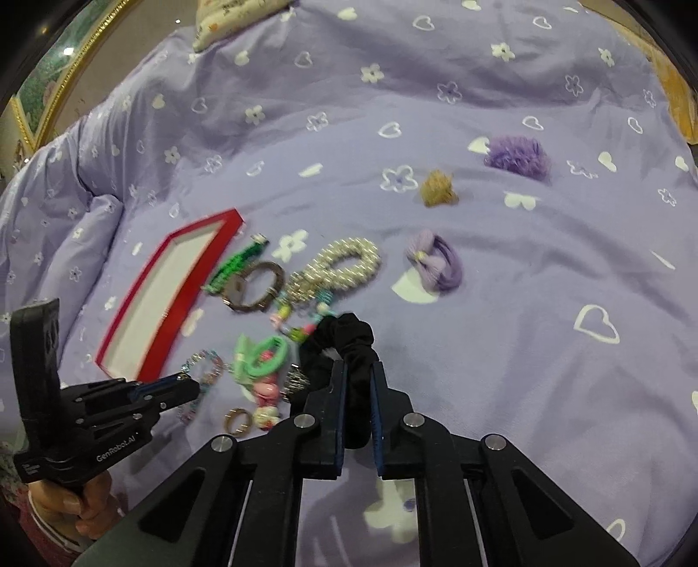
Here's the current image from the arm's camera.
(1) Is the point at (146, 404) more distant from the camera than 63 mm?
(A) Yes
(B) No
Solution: (A)
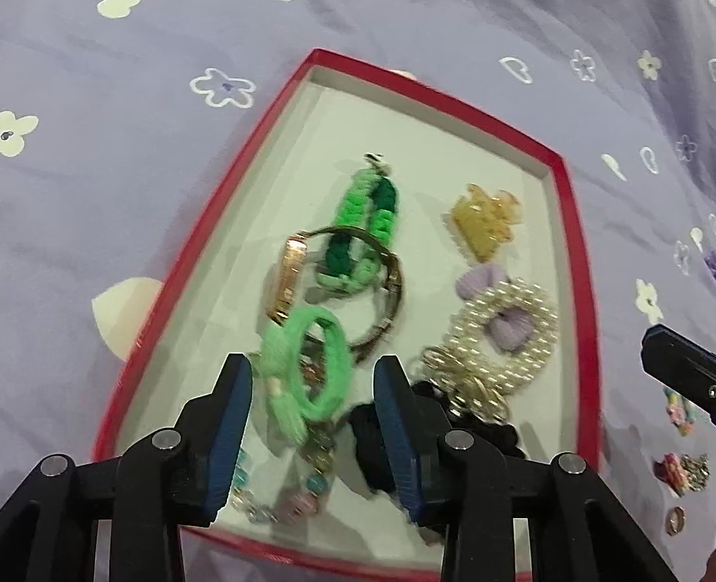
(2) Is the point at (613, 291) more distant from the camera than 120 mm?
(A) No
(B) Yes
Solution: (B)
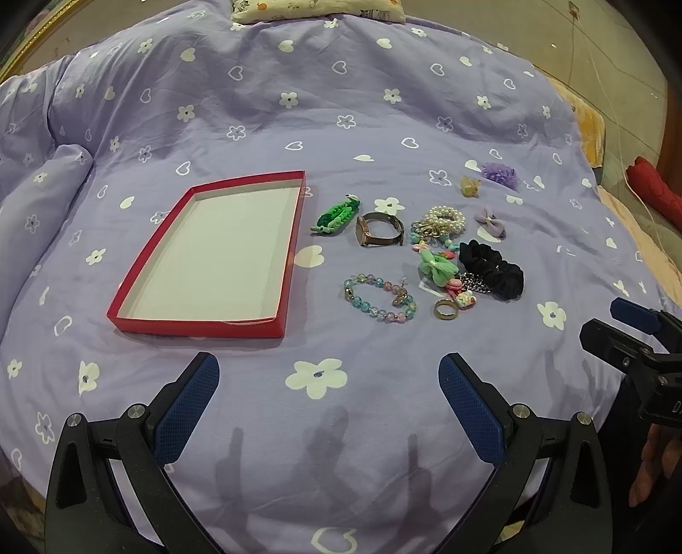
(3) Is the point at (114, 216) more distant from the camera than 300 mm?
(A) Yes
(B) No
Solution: (A)
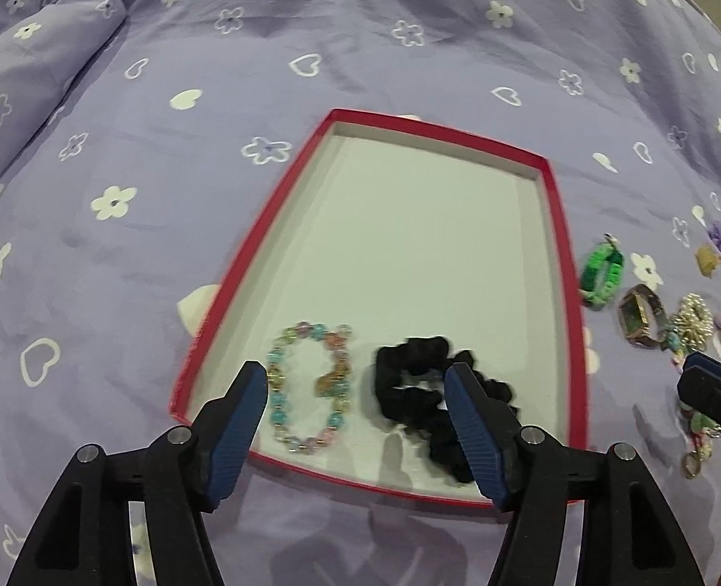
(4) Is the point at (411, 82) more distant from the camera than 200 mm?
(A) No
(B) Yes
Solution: (B)
